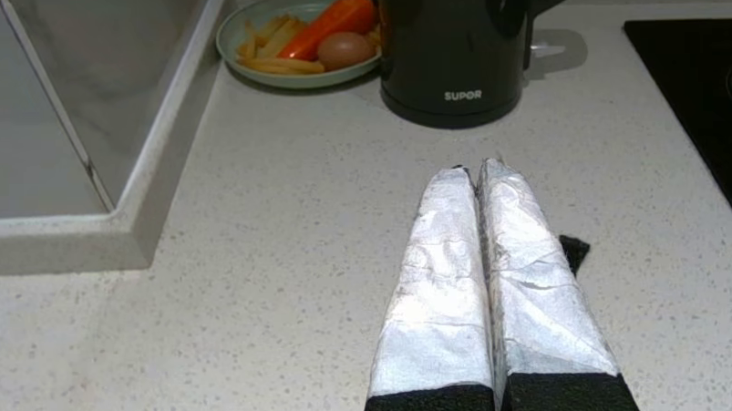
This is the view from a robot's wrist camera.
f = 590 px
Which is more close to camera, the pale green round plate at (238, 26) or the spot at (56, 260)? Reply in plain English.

Between the pale green round plate at (238, 26) and the spot at (56, 260), the one closer to the camera is the spot at (56, 260).

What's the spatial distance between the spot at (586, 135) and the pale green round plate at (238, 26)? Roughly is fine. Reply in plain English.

Going straight from the spot at (586, 135) to the pale green round plate at (238, 26) covers 40 cm.

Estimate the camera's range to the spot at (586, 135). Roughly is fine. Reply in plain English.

The spot at (586, 135) sits 53 cm from the camera.

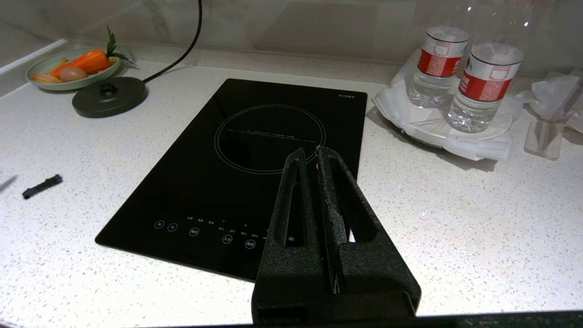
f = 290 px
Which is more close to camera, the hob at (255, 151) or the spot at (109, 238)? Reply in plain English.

Between the hob at (255, 151) and the spot at (109, 238), the one closer to the camera is the spot at (109, 238).

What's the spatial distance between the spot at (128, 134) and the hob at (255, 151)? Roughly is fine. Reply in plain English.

Going straight from the spot at (128, 134) to the hob at (255, 151) covers 24 cm.

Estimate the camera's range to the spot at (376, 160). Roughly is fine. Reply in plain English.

The spot at (376, 160) sits 46 cm from the camera.

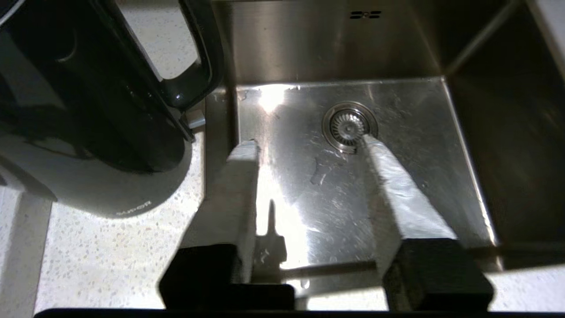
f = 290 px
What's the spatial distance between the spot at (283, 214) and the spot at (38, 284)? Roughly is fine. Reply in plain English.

Going straight from the spot at (283, 214) to the spot at (38, 284) covers 35 cm.

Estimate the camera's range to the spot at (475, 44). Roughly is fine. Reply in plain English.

The spot at (475, 44) sits 52 cm from the camera.

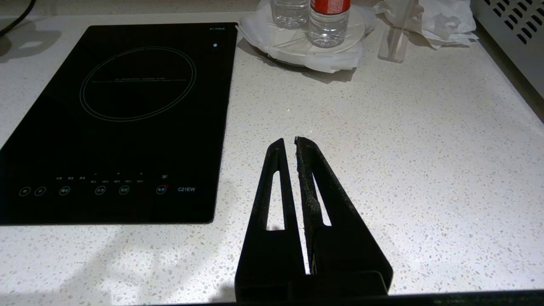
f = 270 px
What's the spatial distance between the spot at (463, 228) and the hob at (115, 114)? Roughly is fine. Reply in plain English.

Going straight from the spot at (463, 228) to the hob at (115, 114) covers 49 cm.

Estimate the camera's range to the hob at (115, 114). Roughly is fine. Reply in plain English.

The hob at (115, 114) sits 41 cm from the camera.

